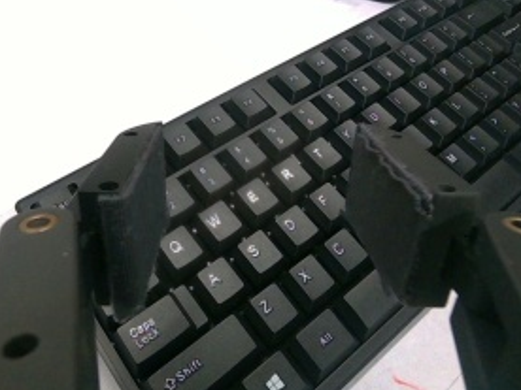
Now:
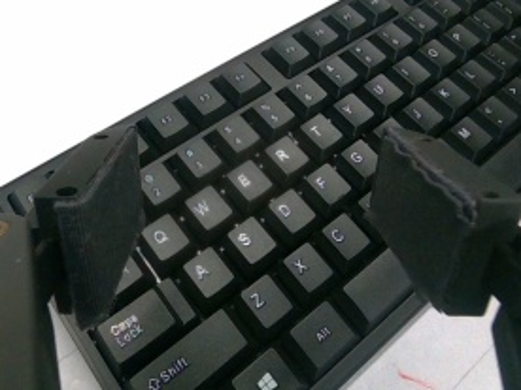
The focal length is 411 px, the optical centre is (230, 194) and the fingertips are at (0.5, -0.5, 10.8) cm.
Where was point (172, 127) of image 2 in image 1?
[186, 145]
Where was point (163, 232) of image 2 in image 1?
[178, 242]
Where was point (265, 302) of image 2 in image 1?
[272, 308]
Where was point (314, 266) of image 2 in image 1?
[317, 276]
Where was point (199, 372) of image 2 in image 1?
[212, 372]
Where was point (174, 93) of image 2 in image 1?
[187, 114]
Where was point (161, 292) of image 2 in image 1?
[176, 298]
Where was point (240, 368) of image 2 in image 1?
[250, 369]
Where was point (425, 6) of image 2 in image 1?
[415, 42]
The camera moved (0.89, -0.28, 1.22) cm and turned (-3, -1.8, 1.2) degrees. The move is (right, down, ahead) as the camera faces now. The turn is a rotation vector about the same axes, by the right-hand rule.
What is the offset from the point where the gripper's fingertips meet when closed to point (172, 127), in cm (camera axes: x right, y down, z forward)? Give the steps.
Match in image 1: (186, 145)
Lens distortion: small
Corrected for the turn = (186, 145) rotated by (3, 1.8, -1.2) degrees = (197, 124)
Disparity in x = 197 − 172 = 25 px
Pixels from centre = 197 − 230 = -33 px
Depth = (focal length × move right − pixels from centre × move ahead) ÷ disparity = (411 × 0.89 − (-33) × 1.22) ÷ 25 = (365.79 − (-40.26)) ÷ 25 = 406.05 ÷ 25 = 16.2 cm
Right of the camera = (x − centre x) × depth ÷ focal length = (172 − 230) × 16.2 ÷ 411 = -2.3 cm
Down from the camera = (y − centre y) × depth ÷ focal length = (127 − 194) × 16.2 ÷ 411 = -2.6 cm
From the fingertips = (right, down, depth) − fingertips = (-2.3, -2.6, 16.2) − (0.5, -0.5, 10.8) = (-2.8, -2.1, 5.4) cm
Between the fingers? no
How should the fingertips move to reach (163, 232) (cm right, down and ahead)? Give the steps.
Match in image 1: (178, 242)
Lens distortion: small
Corrected for the turn = (178, 242) rotated by (3, 1.8, -1.2) degrees = (192, 221)
Disparity in x = 192 − 163 = 29 px
Pixels from centre = 192 − 230 = -38 px
Depth = (focal length × move right − pixels from centre × move ahead) ÷ disparity = (411 × 0.89 − (-38) × 1.22) ÷ 29 = (365.79 − (-46.36)) ÷ 29 = 412.15 ÷ 29 = 14.2 cm
Right of the camera = (x − centre x) × depth ÷ focal length = (163 − 230) × 14.2 ÷ 411 = -2.3 cm
Down from the camera = (y − centre y) × depth ÷ focal length = (232 − 194) × 14.2 ÷ 411 = 1.3 cm
From the fingertips = (right, down, depth) − fingertips = (-2.3, 1.3, 14.2) − (0.5, -0.5, 10.8) = (-2.8, 1.8, 3.4) cm
Between the fingers? no
